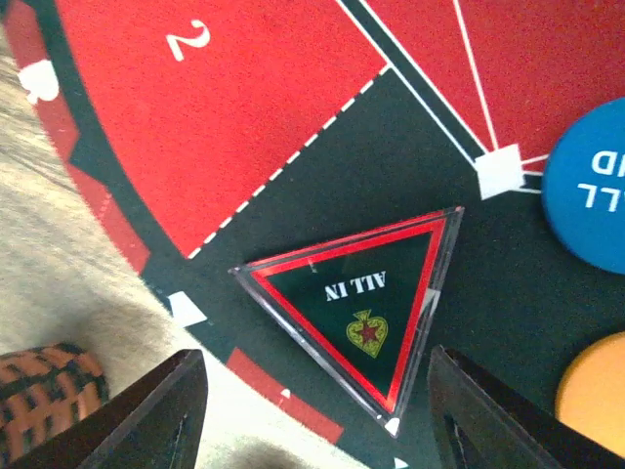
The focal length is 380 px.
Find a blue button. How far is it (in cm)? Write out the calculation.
Pixel: (584, 171)
Edge pixels: (583, 117), (583, 259)
Size in pixels = 259 − 117 = 142 px
Actual size ≈ 3.9 cm
Distance = focal length × actual size / size in pixels = 380 × 3.9 / 142 = 10.4 cm
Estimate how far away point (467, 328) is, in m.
0.11
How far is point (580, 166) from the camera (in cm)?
10.3
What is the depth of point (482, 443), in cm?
7.0
